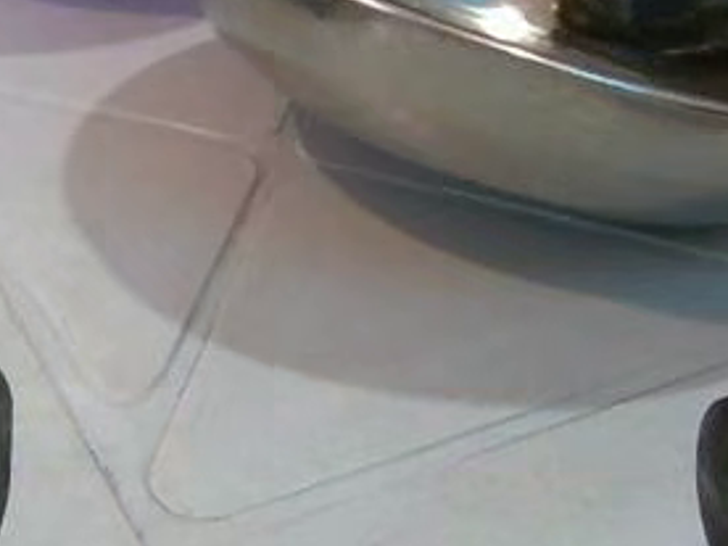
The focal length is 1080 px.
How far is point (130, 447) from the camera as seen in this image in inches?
6.39

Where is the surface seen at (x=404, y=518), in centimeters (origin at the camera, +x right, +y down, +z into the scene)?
(0.6, 3.5, 15.3)

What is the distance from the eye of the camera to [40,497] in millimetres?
153

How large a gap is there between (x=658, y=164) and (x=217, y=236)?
0.274 feet

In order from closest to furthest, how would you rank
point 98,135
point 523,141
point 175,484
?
point 175,484 → point 523,141 → point 98,135

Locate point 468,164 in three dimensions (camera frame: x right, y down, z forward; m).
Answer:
(0.019, -0.020, 0.205)

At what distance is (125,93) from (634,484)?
159mm

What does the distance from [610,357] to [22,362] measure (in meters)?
0.101

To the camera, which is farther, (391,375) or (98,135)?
(98,135)

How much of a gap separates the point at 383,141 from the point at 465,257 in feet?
0.091

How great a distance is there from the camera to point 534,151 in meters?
0.195

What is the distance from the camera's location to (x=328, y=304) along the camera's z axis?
0.643ft

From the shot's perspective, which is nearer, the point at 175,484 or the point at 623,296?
the point at 175,484

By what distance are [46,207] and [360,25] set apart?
78 mm

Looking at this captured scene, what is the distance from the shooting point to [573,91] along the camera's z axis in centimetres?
17.9

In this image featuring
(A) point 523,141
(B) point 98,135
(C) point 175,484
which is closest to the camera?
(C) point 175,484

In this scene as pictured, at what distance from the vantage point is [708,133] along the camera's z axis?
7.30 inches

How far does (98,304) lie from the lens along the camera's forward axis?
7.58 inches

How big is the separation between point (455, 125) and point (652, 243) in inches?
2.05

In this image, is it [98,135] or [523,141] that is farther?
[98,135]

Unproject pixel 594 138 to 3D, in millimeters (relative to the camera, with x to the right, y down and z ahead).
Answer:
(39, -23, 188)

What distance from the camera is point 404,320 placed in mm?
193

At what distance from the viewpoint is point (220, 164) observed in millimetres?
237
